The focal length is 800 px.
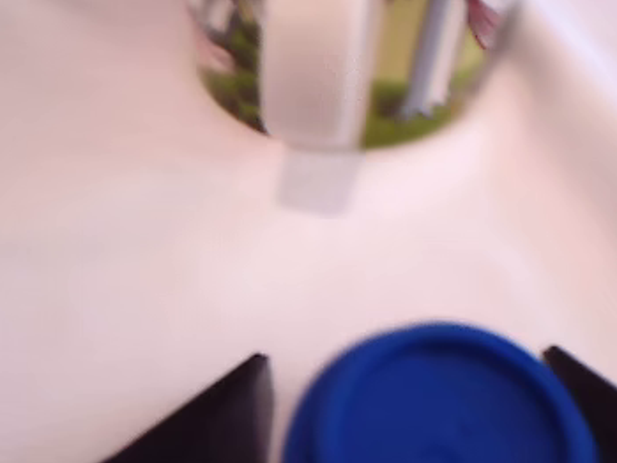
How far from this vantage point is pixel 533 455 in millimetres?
82

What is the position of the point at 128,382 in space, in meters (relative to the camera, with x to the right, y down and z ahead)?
(-0.031, 0.026, 0.142)

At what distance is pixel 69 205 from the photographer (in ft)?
0.55

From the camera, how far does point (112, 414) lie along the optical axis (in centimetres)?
13.8

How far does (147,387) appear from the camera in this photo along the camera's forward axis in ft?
0.46

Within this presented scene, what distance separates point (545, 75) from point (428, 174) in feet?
0.14

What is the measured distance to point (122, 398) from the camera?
0.14 metres

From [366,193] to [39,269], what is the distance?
68 millimetres

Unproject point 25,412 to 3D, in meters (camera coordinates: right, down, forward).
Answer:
(-0.046, 0.029, 0.137)

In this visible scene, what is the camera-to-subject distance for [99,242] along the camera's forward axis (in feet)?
0.53

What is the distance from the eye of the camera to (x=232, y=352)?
147 mm

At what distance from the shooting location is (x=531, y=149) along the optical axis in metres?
0.19

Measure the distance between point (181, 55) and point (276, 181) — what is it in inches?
1.99

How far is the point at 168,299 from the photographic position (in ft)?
0.50

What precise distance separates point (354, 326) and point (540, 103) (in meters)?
0.08

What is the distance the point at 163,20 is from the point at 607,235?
12.6cm

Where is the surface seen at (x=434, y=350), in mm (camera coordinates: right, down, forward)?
(14, 13, 90)

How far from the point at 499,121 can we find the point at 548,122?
1.2cm
